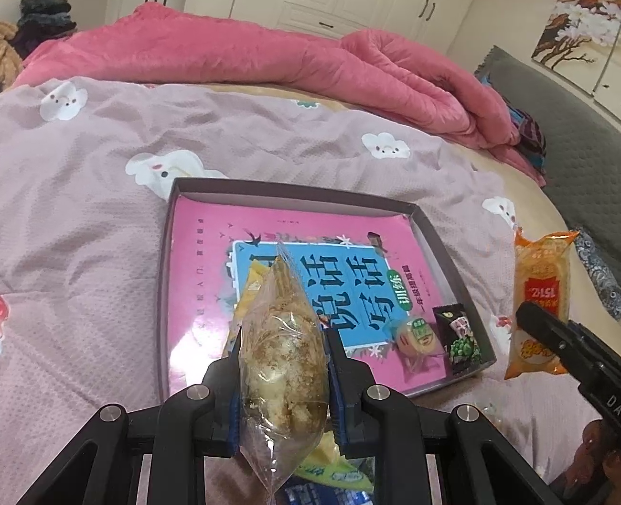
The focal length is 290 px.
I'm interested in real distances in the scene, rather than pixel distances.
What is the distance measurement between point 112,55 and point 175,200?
0.463m

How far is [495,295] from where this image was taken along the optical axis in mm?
364

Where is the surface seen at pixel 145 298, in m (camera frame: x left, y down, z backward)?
(0.127, 0.035, -0.201)

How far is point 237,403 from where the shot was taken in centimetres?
7.6

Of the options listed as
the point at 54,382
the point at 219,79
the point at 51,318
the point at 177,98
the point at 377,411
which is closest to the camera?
the point at 377,411

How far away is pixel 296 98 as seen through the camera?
0.612 m

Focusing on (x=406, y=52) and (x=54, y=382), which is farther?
(x=406, y=52)

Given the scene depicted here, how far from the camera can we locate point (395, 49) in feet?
2.673

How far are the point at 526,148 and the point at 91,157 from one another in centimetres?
165.9

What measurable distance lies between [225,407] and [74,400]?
150 millimetres

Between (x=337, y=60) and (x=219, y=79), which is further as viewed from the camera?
(x=337, y=60)

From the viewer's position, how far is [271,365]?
7.9 centimetres

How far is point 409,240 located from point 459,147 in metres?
0.745

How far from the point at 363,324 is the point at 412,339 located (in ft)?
0.157

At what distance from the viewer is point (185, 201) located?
0.272 metres

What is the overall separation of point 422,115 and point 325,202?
1.972ft

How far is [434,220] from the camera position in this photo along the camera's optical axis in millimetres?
405

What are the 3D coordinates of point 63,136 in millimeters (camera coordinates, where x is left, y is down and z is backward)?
(324, -160, -267)

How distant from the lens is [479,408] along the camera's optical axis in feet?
0.766

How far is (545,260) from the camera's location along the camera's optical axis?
0.464ft

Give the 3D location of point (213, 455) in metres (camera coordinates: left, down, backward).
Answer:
(0.026, 0.055, -0.064)

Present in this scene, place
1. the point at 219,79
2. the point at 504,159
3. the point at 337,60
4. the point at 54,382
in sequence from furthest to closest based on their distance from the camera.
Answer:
the point at 504,159
the point at 337,60
the point at 219,79
the point at 54,382

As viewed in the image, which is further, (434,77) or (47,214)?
(434,77)
